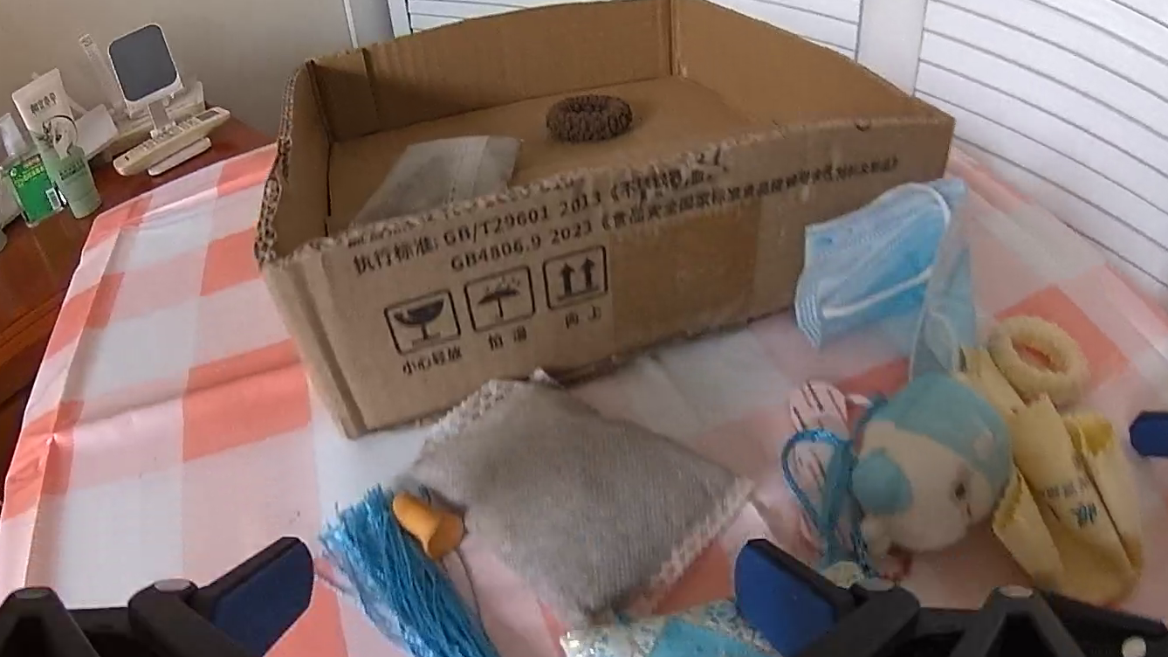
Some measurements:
Of the blue face mask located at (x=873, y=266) and the blue-and-white plush toy, is the blue face mask the one that isn't nearer the camera?

yes

Suppose the lens is sharp at the distance of the blue-and-white plush toy. Is the blue face mask blurry from being behind the focus or in front of the focus?

behind the focus

The blue face mask lands on which side, left or right, if the image is flipped top-to-bottom?

right

Using the usual image convention with the origin at the top-left corner, which has a smaller row index: the blue face mask or the grey pouch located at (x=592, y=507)?

the blue face mask

To grab the blue face mask from the side while staying clear of the grey pouch, approach from its left or right side, camera's view?

right

If you cut the photo vertically between the grey pouch and the blue-and-white plush toy, would the blue-and-white plush toy be on the right-hand piece?

yes

